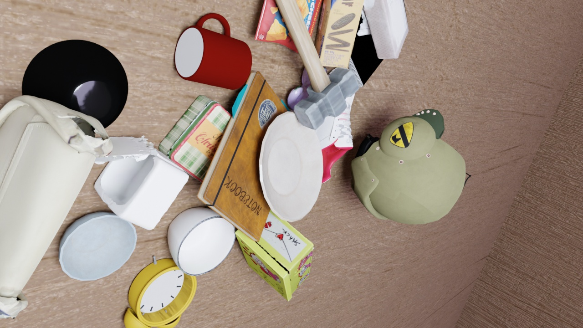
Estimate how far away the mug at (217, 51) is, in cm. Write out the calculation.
Endpoints: (174, 54), (251, 54)
Actual size ≈ 11.0 cm
Size in pixels = 251 - 174 = 77 px
Focal length ≈ 420 px
Depth = focal length · actual size / size in pixels = 420 · 11.0 / 77 = 60.0 cm
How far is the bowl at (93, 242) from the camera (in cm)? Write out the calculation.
Endpoints: (59, 246), (135, 246)
Actual size ≈ 11.0 cm
Size in pixels = 135 - 59 = 76 px
Depth = focal length · actual size / size in pixels = 420 · 11.0 / 76 = 60.8 cm
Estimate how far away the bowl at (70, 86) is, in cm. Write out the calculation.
Endpoints: (30, 61), (126, 100)
Actual size ≈ 12.5 cm
Size in pixels = √((126 - 30)² + (100 - 61)²) = 104 px
Depth = focal length · actual size / size in pixels = 420 · 12.5 / 104 = 50.5 cm
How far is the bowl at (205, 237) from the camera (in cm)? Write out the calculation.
Endpoints: (201, 207), (201, 274)
Actual size ≈ 11.6 cm
Size in pixels = 274 - 207 = 67 px
Depth = focal length · actual size / size in pixels = 420 · 11.6 / 67 = 72.7 cm
